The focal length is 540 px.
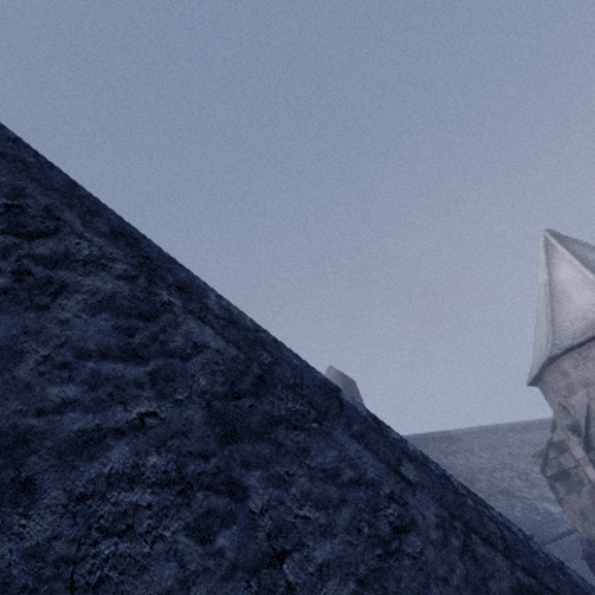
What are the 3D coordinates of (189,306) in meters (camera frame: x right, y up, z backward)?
(-0.50, -0.03, -2.46)

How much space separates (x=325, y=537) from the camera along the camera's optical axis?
2260mm

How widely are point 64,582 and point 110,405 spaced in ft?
1.81

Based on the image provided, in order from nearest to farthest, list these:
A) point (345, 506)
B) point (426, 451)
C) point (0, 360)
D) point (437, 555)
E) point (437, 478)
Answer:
1. point (0, 360)
2. point (345, 506)
3. point (437, 555)
4. point (437, 478)
5. point (426, 451)

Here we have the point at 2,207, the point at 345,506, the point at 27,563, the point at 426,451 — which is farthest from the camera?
the point at 426,451

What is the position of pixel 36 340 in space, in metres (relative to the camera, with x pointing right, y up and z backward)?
(-0.97, -0.15, -1.96)

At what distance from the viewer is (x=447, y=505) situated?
2.75 meters

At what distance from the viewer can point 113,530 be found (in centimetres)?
180

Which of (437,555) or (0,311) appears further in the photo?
(437,555)

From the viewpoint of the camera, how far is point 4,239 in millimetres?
2079

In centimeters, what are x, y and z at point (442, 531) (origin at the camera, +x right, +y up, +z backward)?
(64, -103, -264)

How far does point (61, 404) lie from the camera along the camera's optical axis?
1.90 m

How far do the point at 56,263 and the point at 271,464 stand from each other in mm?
1205

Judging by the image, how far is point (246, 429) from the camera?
230 centimetres

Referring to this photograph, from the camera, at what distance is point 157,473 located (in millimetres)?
1982

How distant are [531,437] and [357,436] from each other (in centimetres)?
3867

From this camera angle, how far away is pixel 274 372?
2.55 meters

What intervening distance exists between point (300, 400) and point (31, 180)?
1.58m

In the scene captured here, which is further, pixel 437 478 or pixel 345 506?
pixel 437 478

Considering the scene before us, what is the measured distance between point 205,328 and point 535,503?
2748 centimetres

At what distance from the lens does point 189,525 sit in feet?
6.43

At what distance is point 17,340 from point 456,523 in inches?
83.0
